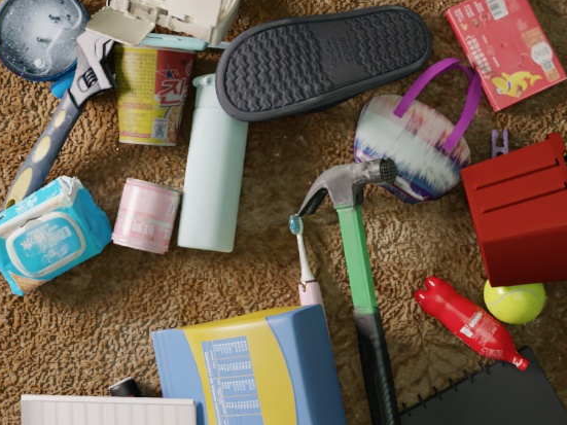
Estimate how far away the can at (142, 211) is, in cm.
108.9
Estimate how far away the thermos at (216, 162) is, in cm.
109.0
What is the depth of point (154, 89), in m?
1.044
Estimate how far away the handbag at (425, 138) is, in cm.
108.2
